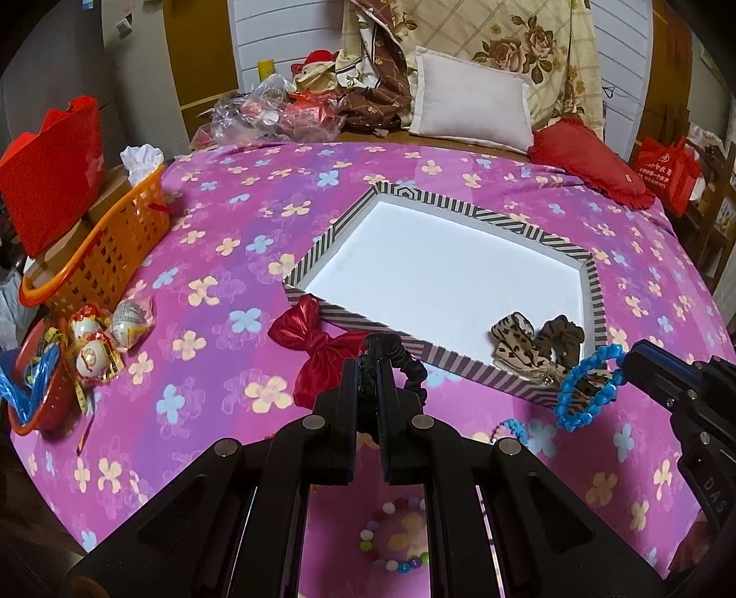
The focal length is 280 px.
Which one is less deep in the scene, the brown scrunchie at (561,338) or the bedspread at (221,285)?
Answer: the brown scrunchie
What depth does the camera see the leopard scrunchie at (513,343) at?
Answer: 225mm
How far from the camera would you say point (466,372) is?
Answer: 229mm
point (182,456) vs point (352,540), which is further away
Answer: point (182,456)
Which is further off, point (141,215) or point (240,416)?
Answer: point (141,215)
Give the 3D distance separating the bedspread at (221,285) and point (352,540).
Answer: 298mm
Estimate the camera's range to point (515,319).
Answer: 211mm
